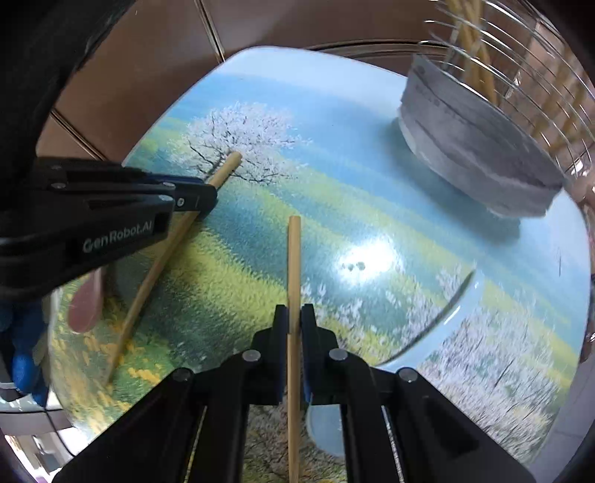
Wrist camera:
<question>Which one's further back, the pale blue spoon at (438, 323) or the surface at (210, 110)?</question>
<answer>The surface at (210, 110)</answer>
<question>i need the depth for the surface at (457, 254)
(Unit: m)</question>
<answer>0.134 m</answer>
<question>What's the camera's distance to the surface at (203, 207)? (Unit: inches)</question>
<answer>5.7 in</answer>
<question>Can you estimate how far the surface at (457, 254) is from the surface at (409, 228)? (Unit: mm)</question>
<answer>43 mm</answer>
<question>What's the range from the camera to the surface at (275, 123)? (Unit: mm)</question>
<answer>181 mm</answer>
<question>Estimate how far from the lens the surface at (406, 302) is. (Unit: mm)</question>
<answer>131 mm</answer>
